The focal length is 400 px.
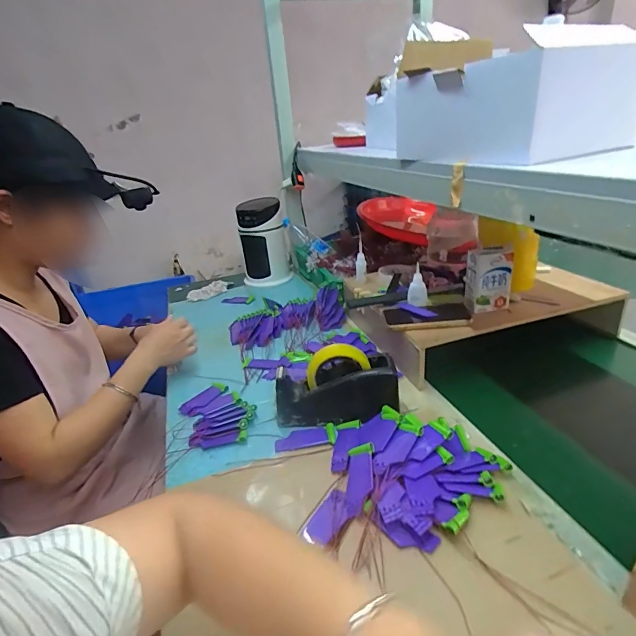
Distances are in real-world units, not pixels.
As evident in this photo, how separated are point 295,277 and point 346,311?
0.34 meters

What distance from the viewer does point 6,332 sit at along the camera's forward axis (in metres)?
0.60

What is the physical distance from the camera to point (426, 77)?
20.92 inches

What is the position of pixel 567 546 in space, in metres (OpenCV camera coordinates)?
(0.263, 0.241, 0.426)

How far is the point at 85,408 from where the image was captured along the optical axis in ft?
2.09

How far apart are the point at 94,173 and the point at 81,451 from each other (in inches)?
17.26

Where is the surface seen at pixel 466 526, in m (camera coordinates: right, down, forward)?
(0.164, 0.231, 0.446)

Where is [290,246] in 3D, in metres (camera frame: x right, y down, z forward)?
(-0.084, -0.218, 1.231)

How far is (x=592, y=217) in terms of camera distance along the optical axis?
35.6cm

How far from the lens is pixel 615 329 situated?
0.77 meters

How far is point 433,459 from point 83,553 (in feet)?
1.29

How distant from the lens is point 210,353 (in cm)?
87.9

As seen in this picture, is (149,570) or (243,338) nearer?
(149,570)

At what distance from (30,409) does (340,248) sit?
911 millimetres

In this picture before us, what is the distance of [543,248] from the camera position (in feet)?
4.29

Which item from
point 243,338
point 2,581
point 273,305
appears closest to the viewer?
point 2,581

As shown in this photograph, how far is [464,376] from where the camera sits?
2.461ft

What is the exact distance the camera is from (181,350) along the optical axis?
0.76 meters

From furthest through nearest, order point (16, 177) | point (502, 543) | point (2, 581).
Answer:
point (16, 177) → point (502, 543) → point (2, 581)

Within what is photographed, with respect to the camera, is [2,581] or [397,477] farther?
[397,477]

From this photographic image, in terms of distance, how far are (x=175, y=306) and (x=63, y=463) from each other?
564 mm

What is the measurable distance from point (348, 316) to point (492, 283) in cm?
33.9

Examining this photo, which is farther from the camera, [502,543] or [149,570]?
[502,543]
